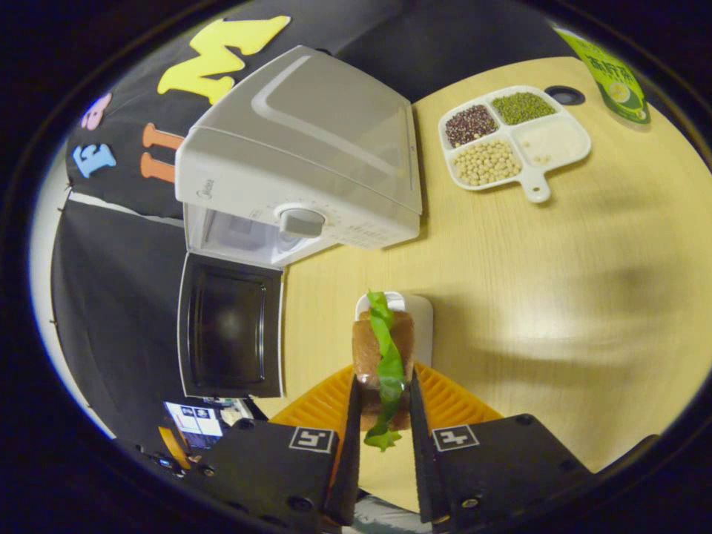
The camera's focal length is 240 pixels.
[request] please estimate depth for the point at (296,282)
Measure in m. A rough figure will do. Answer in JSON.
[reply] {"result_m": 0.52}
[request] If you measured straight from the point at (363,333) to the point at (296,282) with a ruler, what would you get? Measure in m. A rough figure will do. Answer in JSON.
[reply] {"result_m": 0.41}
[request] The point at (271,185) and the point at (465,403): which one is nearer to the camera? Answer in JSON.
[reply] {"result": "point at (465,403)"}
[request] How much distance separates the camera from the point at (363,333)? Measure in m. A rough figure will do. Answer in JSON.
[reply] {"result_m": 0.13}
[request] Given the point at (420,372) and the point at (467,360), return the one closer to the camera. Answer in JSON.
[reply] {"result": "point at (420,372)"}
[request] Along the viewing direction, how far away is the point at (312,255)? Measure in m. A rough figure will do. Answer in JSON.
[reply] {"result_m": 0.47}
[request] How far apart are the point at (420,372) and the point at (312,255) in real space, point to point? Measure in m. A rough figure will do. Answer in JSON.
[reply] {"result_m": 0.38}
